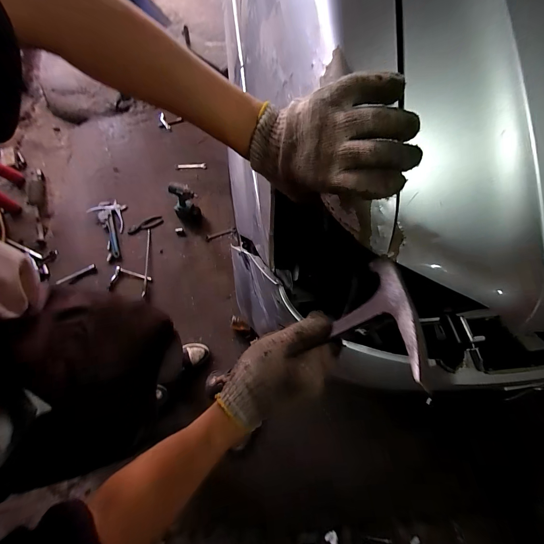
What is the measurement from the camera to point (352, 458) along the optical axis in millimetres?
1595

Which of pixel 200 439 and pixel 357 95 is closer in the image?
pixel 357 95

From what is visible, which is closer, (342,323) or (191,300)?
(342,323)

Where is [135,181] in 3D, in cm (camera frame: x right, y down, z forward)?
(-87.5, -57.8, 174.6)

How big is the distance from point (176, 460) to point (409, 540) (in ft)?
5.515

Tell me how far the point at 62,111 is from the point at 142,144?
70.0cm

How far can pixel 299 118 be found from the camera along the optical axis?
25.1 cm

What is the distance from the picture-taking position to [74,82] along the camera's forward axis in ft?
6.037

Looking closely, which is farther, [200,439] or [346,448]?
[346,448]

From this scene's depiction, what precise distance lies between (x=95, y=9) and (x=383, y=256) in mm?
327

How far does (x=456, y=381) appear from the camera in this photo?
620 millimetres

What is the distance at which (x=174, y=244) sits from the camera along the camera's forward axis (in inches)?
62.85

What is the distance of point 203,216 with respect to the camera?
1.668 m

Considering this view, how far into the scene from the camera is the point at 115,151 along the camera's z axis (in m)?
1.821

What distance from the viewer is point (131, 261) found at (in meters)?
1.545

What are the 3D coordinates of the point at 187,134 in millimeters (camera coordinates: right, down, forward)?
(-582, -948, 1874)

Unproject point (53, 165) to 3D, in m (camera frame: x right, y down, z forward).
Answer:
(-1.432, -0.697, 1.784)

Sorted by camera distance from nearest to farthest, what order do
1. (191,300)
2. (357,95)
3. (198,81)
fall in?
(357,95) < (198,81) < (191,300)

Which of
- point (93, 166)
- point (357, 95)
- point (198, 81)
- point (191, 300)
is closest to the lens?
point (357, 95)

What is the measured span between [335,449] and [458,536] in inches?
25.03

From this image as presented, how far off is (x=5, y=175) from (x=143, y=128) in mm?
851

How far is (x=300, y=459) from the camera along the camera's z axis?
1645 millimetres

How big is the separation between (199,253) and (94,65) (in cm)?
137.3
